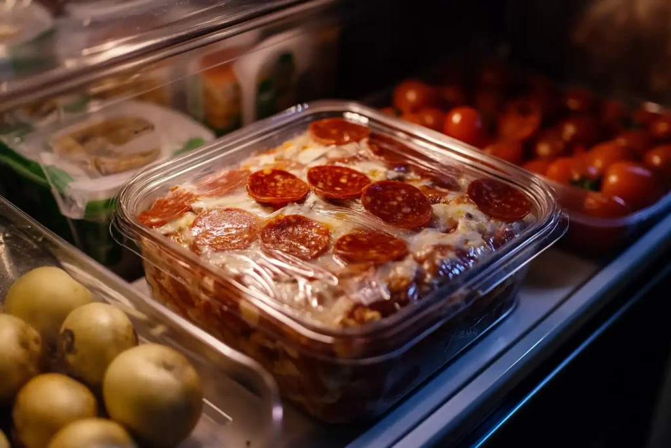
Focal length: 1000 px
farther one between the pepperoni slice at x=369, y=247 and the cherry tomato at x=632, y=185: cherry tomato
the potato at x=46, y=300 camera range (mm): 443
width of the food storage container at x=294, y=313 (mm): 188
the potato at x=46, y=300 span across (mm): 39
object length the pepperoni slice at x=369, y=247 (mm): 35
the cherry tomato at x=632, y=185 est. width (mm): 25
